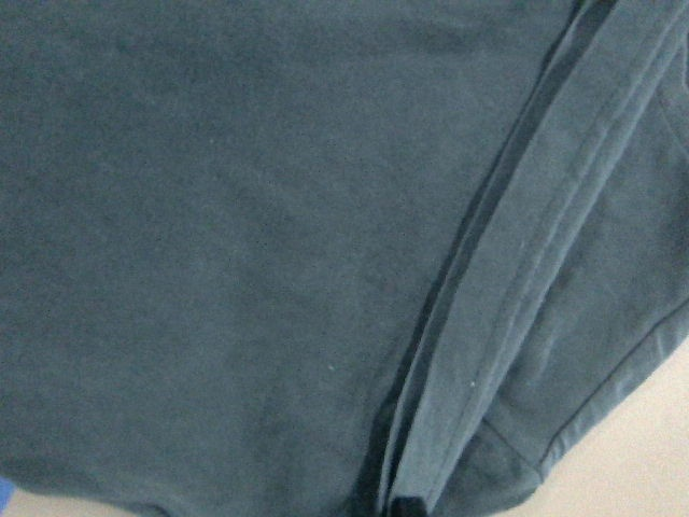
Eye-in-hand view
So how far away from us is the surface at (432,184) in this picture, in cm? 16.8
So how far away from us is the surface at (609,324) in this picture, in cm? 18.7
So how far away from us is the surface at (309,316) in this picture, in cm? 16.0
